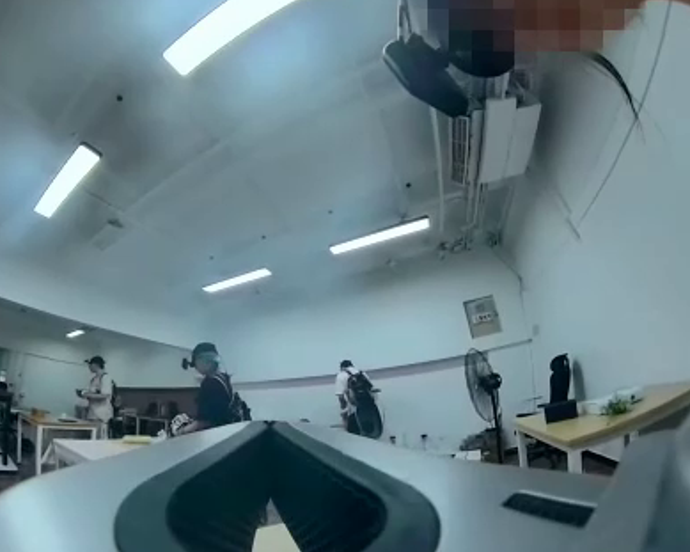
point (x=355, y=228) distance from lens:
405 cm
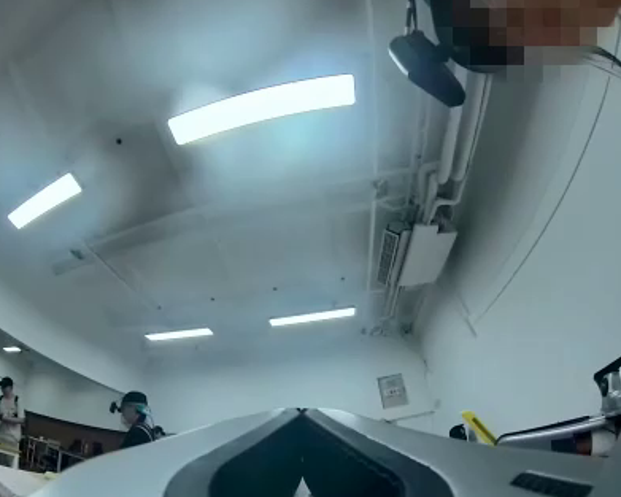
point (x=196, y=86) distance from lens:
191 cm
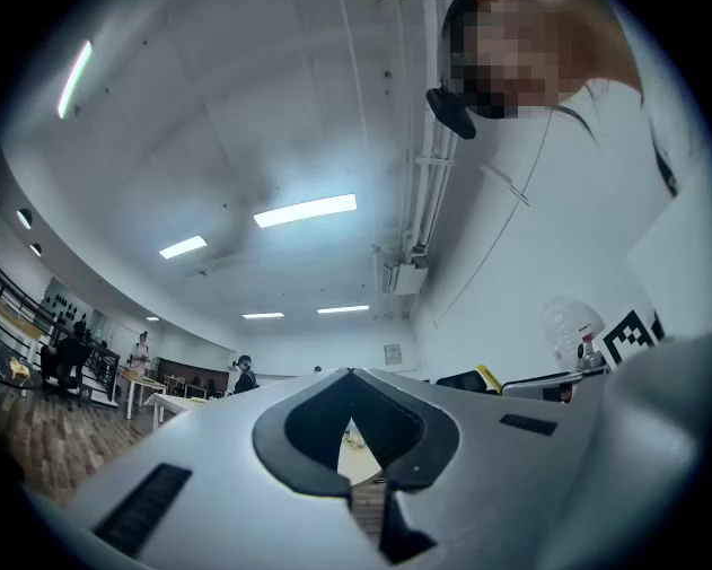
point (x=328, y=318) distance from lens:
537 cm
